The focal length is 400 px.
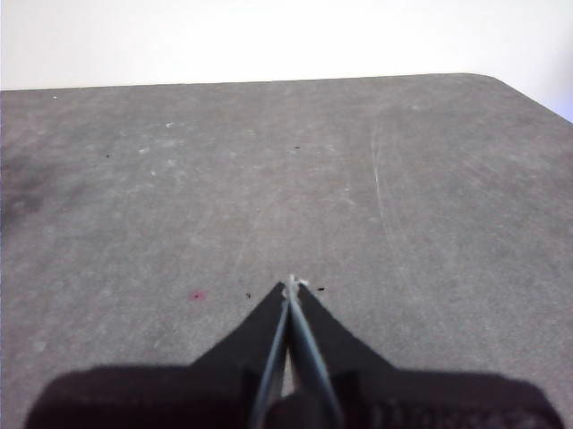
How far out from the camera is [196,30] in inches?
26.34

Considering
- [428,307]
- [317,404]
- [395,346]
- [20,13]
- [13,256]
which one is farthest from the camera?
[20,13]

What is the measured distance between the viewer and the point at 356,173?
1.445ft

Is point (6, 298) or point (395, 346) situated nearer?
point (395, 346)

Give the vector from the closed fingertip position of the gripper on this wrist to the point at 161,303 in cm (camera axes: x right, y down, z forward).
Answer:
(-9.3, 3.8, 15.2)

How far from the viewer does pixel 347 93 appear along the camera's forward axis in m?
0.672

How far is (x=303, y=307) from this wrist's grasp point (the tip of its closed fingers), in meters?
0.026

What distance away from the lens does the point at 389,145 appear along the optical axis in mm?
501

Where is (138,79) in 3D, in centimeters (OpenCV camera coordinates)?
(-27.1, -23.5, 70.9)

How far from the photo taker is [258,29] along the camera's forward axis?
675 mm

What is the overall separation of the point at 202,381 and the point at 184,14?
0.709 m

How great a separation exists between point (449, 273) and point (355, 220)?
0.313 feet

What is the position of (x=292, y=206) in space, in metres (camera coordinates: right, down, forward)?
(-0.001, -0.006, 0.388)

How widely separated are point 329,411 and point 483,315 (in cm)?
23.6

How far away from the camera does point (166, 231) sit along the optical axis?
13.97 inches

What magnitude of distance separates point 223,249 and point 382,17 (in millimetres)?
537

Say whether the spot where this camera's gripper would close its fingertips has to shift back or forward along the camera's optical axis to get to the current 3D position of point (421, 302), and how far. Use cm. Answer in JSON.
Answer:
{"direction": "forward", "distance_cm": 15.1}

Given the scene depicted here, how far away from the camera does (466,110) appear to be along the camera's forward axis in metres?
0.596

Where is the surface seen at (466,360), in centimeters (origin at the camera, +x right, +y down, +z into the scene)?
(10.4, 9.0, 24.6)

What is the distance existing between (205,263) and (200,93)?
1.452ft

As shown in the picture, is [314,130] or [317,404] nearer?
[317,404]

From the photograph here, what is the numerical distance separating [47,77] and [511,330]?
777mm

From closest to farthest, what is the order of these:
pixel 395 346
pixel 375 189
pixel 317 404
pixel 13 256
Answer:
pixel 317 404
pixel 395 346
pixel 13 256
pixel 375 189

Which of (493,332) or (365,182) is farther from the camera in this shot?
(365,182)

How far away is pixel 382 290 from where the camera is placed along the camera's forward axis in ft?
0.965

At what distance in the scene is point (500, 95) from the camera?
0.651 m

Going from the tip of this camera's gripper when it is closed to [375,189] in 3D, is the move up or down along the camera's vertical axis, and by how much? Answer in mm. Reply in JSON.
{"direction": "up", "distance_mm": 51}
